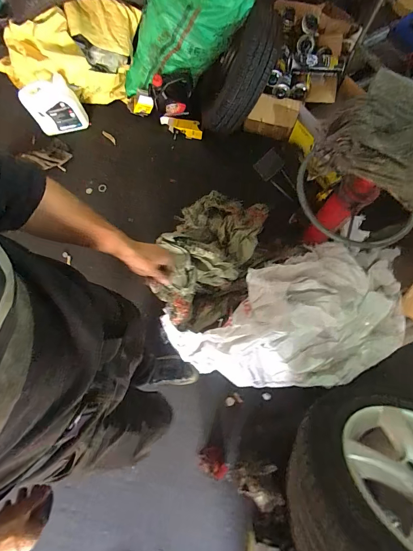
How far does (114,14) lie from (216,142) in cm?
71.5

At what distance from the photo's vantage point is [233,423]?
135.9 cm

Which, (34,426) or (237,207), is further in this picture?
(237,207)

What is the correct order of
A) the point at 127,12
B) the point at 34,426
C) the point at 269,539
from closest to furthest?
the point at 34,426 → the point at 269,539 → the point at 127,12

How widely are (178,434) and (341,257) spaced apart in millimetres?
970

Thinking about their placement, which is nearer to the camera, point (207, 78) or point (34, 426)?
point (34, 426)

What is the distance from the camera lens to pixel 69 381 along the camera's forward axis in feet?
1.39

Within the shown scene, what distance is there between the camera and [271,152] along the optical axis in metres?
1.21

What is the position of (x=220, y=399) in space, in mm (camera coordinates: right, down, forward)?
(61, 500, 1402)

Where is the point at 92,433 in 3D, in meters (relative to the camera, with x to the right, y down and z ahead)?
(-0.187, 0.253, 0.567)

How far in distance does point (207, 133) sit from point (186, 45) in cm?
43.8

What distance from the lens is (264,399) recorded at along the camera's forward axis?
4.463 feet

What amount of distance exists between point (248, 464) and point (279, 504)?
0.491 feet

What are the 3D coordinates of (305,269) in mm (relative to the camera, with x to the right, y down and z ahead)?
(398, -32, 1268)

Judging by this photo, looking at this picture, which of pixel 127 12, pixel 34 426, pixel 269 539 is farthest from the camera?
pixel 127 12

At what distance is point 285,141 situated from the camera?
1481mm

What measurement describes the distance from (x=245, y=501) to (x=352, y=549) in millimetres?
529

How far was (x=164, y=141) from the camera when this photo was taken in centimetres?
162.5

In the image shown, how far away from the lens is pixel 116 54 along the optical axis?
133.7 cm

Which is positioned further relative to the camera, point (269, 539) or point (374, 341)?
point (374, 341)

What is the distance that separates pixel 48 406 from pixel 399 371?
4.694ft

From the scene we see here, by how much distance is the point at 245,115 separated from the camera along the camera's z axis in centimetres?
143.8

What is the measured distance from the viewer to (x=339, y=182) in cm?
101.3
